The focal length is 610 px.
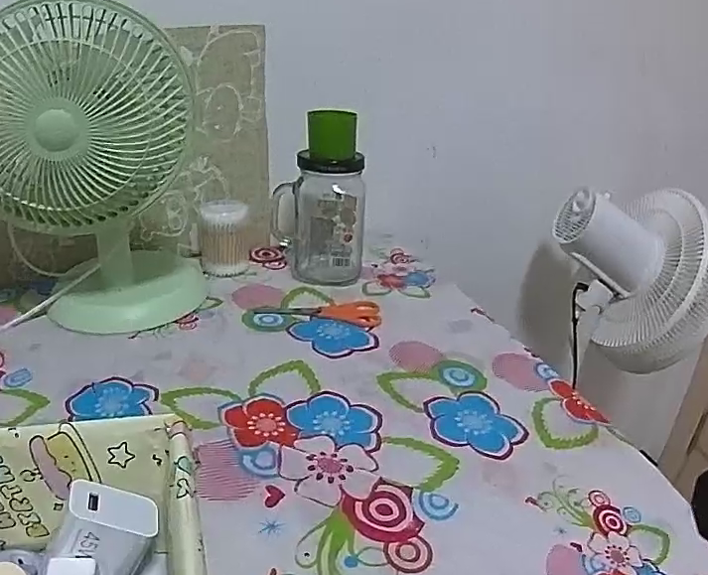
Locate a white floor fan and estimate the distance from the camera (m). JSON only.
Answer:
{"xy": [642, 277], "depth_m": 0.831}

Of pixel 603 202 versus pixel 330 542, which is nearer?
pixel 330 542

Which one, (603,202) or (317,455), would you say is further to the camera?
(603,202)

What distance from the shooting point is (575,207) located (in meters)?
0.845

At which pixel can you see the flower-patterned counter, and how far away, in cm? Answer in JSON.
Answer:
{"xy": [389, 505], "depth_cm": 38.0}

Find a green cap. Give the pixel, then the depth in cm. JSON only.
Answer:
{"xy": [332, 135], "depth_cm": 62.5}

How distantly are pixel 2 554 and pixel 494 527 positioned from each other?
0.304 meters

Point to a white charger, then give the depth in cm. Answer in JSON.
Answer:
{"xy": [106, 530], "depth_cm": 25.5}

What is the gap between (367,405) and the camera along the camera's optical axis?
48.1 centimetres

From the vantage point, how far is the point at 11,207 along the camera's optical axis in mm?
468

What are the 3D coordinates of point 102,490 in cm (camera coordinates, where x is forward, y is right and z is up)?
(27.3, -12.4, -10.0)

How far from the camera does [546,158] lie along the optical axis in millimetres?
929

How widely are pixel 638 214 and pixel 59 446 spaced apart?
0.898 meters

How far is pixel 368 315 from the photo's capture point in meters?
0.620

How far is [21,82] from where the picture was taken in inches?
16.15

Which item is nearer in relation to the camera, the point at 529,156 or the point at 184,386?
the point at 184,386

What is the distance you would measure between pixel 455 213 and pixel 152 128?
0.530 meters

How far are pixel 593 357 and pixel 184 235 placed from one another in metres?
0.850

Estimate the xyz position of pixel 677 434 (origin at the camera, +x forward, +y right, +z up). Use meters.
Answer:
(1.365, 0.840, -0.314)

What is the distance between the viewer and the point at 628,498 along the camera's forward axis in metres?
0.405

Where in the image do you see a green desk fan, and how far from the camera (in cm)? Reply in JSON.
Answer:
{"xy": [81, 158], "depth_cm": 44.7}

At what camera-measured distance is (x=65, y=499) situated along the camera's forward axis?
282mm
